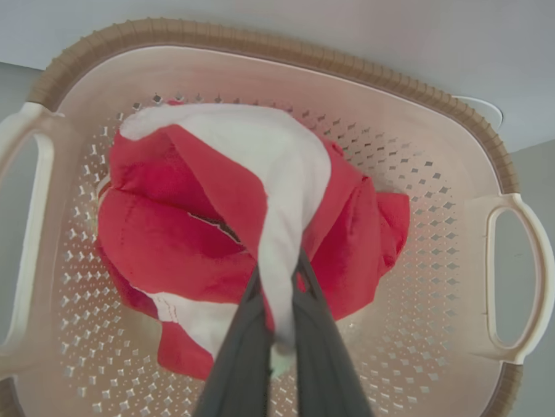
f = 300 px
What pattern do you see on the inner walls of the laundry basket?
The walls are covered with rows of small holes.

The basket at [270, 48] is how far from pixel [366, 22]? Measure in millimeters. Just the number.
61

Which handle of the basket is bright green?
Neither; both handles are whitish.

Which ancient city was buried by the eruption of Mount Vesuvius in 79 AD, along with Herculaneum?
Pompeii

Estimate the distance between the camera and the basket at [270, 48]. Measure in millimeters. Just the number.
198

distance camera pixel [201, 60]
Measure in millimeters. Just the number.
200

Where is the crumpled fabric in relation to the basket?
Inside the basket.

